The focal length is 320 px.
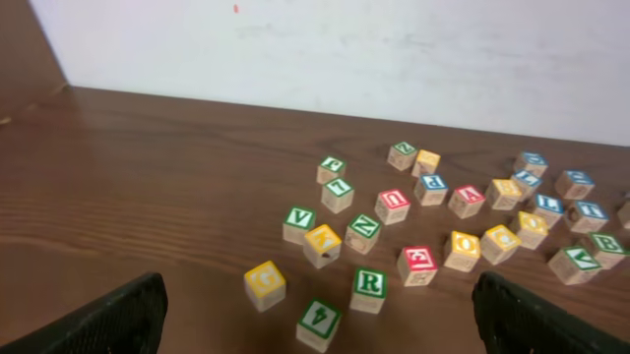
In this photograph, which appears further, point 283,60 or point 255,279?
point 283,60

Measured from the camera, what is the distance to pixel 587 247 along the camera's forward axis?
0.378 meters

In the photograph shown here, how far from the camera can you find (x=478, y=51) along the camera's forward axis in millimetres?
508

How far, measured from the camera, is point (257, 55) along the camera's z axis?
54.8 cm

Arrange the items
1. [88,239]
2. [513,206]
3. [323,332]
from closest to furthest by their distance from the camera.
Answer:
[323,332] → [88,239] → [513,206]

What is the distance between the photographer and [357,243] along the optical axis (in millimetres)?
364

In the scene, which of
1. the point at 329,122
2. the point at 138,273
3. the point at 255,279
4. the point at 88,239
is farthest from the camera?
the point at 329,122

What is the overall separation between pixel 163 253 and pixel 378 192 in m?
0.282

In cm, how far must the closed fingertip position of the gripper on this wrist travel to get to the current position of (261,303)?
22.7

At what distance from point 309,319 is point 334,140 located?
1.052ft

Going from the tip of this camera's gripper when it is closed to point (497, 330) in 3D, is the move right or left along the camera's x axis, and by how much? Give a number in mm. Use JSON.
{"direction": "right", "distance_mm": 49}

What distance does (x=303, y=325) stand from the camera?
27.6 cm

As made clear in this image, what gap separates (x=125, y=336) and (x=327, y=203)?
1.137 feet

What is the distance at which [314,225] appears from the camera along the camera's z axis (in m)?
0.397

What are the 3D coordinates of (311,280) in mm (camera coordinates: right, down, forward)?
(-6, 110, 341)

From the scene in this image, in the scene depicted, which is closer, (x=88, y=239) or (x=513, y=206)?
(x=88, y=239)

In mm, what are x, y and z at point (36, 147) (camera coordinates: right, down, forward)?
(-420, -44, 474)

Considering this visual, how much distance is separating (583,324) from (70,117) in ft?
2.249

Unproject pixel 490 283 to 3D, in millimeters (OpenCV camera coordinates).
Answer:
(48, 29, 87)

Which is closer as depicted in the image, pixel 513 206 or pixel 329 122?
pixel 513 206

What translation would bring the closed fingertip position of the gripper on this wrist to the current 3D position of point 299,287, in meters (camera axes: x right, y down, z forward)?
(-0.017, 0.082, 0.239)

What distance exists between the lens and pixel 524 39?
1.609ft

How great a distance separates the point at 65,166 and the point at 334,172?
0.379 meters

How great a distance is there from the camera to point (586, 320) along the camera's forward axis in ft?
1.075

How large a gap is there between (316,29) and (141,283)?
1.662 ft

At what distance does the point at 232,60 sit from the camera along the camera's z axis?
559 millimetres

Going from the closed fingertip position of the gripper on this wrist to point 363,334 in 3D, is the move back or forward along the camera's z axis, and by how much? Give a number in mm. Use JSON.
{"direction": "forward", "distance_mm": 207}
